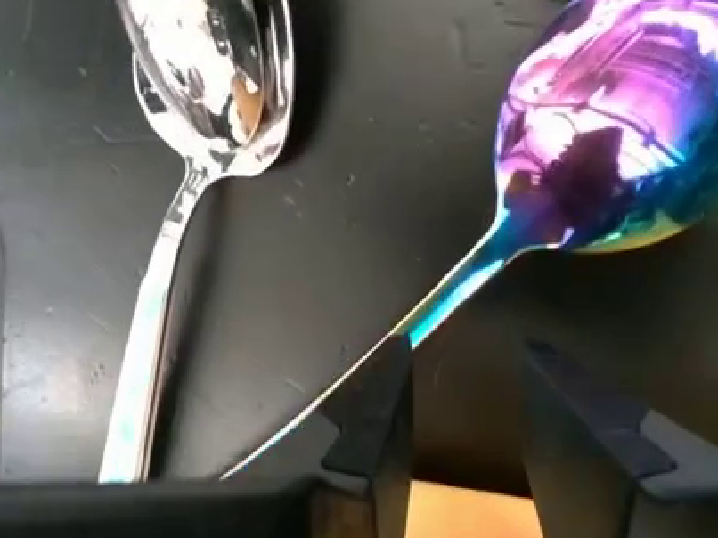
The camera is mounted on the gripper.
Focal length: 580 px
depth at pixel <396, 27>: 122 mm.
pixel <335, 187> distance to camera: 137 mm.
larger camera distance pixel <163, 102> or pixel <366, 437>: Pixel <163, 102>.
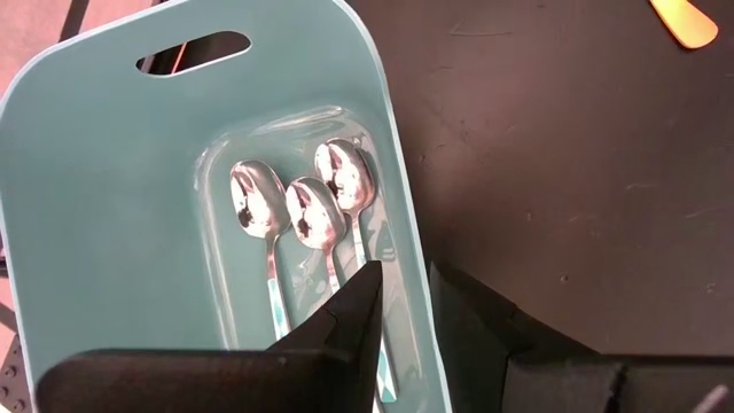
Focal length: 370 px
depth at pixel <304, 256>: 259 mm.
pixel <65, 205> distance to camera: 196 mm.
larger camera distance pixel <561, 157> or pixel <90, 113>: Pixel <561, 157>.
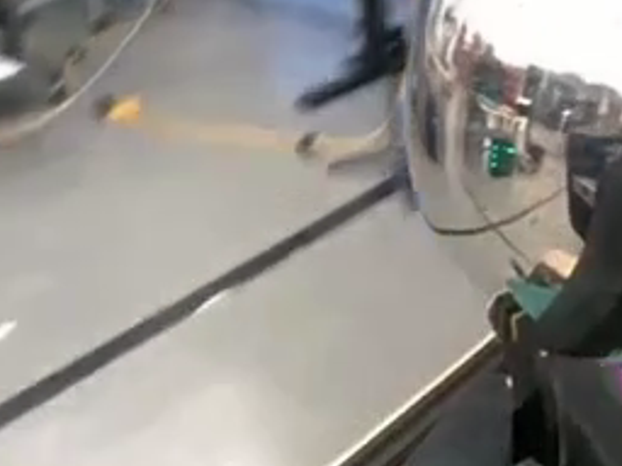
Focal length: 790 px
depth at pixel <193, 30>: 3783 mm.
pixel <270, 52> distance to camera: 3461 mm.
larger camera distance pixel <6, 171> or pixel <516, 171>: Pixel <6, 171>.
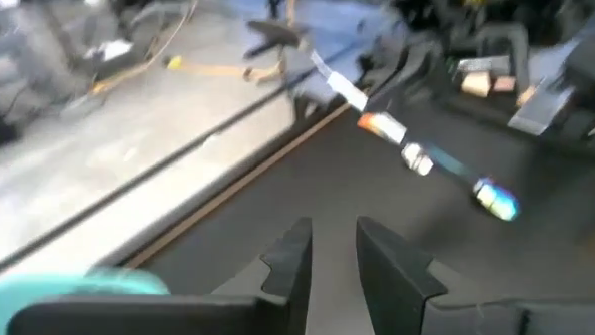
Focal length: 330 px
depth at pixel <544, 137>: 505 mm.
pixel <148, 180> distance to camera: 1751 mm.
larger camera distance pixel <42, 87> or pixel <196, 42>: Pixel <196, 42>.
